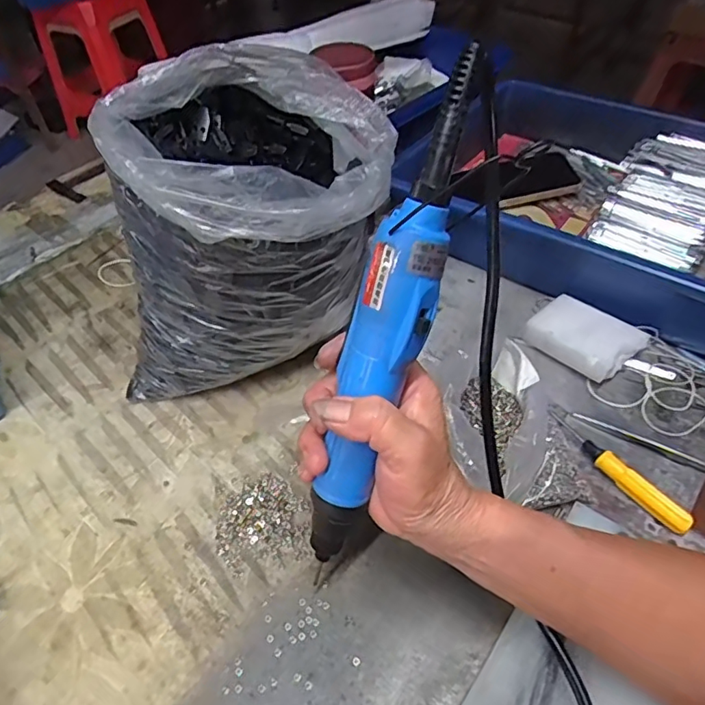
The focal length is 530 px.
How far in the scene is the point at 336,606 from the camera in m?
0.343

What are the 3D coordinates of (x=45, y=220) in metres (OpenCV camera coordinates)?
(-0.358, -0.154, 0.622)

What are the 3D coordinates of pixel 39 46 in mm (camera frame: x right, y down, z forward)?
(-980, -957, 1671)

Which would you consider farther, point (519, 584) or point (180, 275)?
point (180, 275)

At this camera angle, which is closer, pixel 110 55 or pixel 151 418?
pixel 151 418

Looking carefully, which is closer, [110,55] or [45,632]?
[45,632]

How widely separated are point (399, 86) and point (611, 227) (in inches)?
14.04

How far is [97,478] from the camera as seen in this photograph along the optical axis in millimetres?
412

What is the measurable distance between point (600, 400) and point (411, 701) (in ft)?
0.869

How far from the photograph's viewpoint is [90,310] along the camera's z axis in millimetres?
529

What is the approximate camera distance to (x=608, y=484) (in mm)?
384

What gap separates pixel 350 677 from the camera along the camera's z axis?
315 mm

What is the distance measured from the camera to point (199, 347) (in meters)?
0.402

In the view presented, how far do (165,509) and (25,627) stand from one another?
0.107m

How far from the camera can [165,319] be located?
39.5cm

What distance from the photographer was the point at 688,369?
0.440 meters

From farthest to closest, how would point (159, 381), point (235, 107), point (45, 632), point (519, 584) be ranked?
point (159, 381) > point (235, 107) > point (45, 632) > point (519, 584)

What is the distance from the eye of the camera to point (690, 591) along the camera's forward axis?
10.35 inches

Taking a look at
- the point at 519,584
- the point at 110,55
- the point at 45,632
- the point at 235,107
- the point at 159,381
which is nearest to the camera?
the point at 519,584

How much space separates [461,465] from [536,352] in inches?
6.45

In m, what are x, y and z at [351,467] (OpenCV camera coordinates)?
(-0.001, 0.063, 0.290)

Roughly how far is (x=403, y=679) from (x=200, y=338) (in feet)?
0.848

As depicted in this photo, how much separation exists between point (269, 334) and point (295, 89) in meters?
0.178
